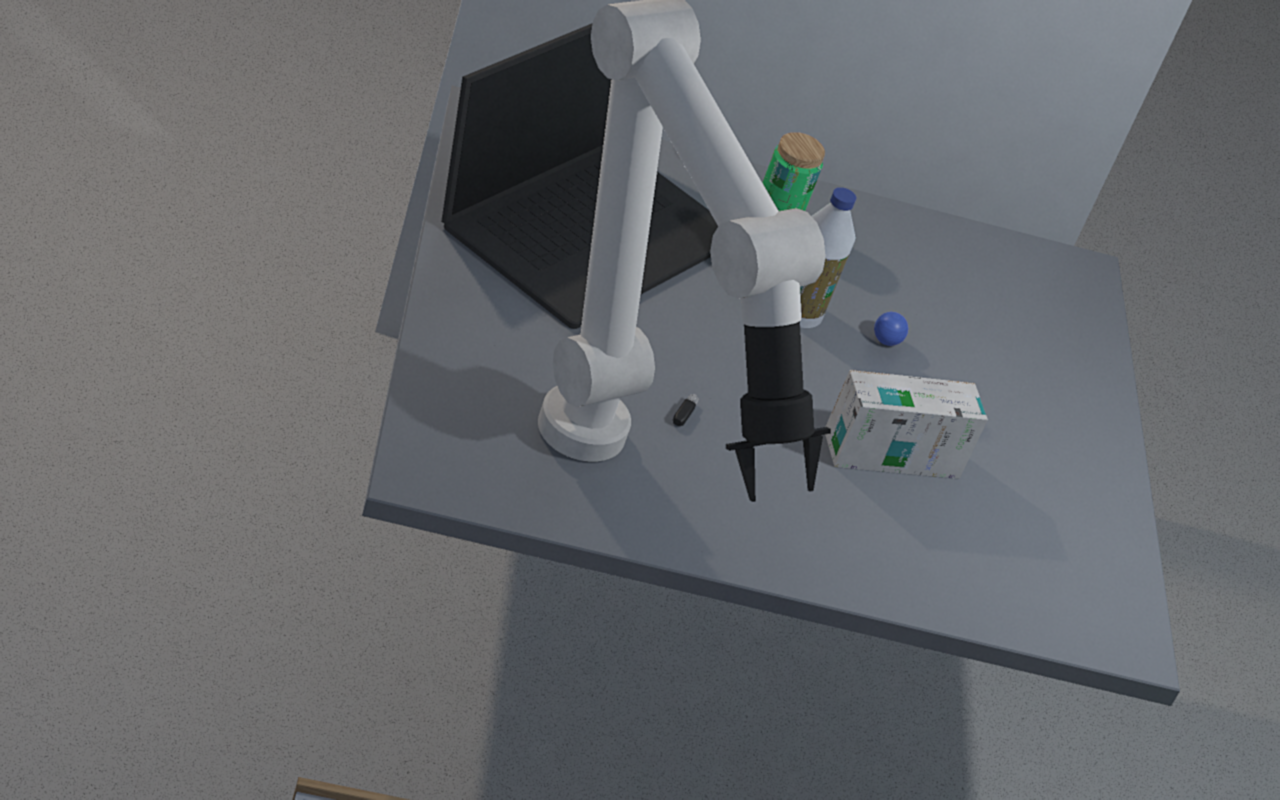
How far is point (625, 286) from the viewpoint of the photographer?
2.823m

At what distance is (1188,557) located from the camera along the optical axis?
4114 millimetres

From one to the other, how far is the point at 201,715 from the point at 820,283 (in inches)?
38.77

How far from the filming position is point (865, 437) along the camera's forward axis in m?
3.016

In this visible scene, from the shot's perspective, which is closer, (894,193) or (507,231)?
(507,231)

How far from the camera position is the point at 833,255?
124.24 inches

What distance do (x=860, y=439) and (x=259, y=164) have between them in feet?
5.146

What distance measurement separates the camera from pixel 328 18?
460.2 cm

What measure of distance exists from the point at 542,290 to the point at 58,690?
0.831 m

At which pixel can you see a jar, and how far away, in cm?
[794, 171], 328.8 cm

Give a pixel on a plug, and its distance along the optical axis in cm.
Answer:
[685,410], 302.6 cm

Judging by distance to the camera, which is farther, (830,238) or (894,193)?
(894,193)

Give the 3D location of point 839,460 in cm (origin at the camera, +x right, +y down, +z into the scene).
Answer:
(23.8, 7.2, 303.7)

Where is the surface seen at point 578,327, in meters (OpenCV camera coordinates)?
(-0.075, -0.088, 3.106)

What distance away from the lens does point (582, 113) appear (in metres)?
3.297

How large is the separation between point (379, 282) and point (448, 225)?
929mm

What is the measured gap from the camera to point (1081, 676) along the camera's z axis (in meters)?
2.908

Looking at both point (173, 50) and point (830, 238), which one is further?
point (173, 50)

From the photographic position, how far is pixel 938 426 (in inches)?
118.97
